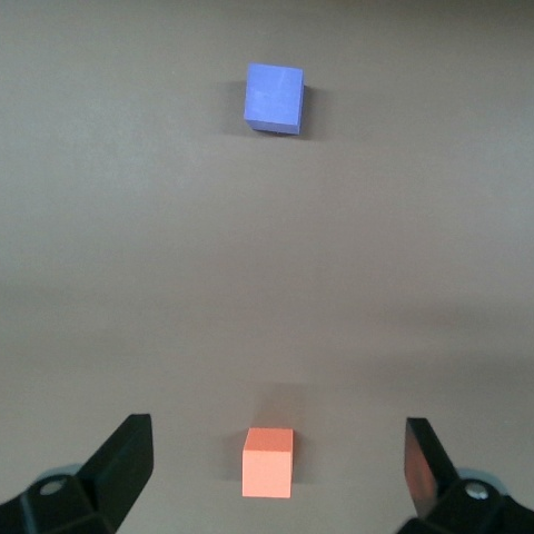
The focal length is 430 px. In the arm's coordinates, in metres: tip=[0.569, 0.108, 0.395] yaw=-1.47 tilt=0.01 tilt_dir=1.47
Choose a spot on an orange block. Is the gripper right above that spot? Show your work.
Orange block: pixel (267, 458)
Spot straight below the gripper: (301, 280)
Gap right in the image ≈ -0.045 m
Gap up in the image ≈ -0.218 m
Image right, in the arm's axes = (cos(yaw), sin(yaw)) = (cos(-1.47), sin(-1.47)) = (0.101, -0.995)
Image up, in the arm's axes = (-sin(yaw), cos(yaw)) = (0.995, 0.101)
Move = gap right × image right + gap up × image up = -0.045 × (0.101, -0.995) + (-0.218) × (0.995, 0.101) = (-0.221, 0.023) m
Target = tip + move = (0.569, 0.108) + (-0.221, 0.023) = (0.348, 0.131) m
Length of the move = √((-0.221)² + 0.023²) = 0.222 m
Lined up (within 0.02 m)? 0.222 ≥ 0.02, so no
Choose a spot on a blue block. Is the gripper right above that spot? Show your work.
Blue block: pixel (275, 88)
Spot straight below the gripper: (301, 280)
Gap right in the image ≈ -0.023 m
Gap up in the image ≈ 0.219 m
Image right, in the arm's axes = (cos(yaw), sin(yaw)) = (cos(-1.47), sin(-1.47)) = (0.101, -0.995)
Image up, in the arm's axes = (-sin(yaw), cos(yaw)) = (0.995, 0.101)
Move = gap right × image right + gap up × image up = -0.023 × (0.101, -0.995) + 0.219 × (0.995, 0.101) = (0.216, 0.045) m
Target = tip + move = (0.569, 0.108) + (0.216, 0.045) = (0.785, 0.153) m
Length of the move = √(0.216² + 0.045²) = 0.221 m
Lined up (within 0.02 m)? 0.221 ≥ 0.02, so no
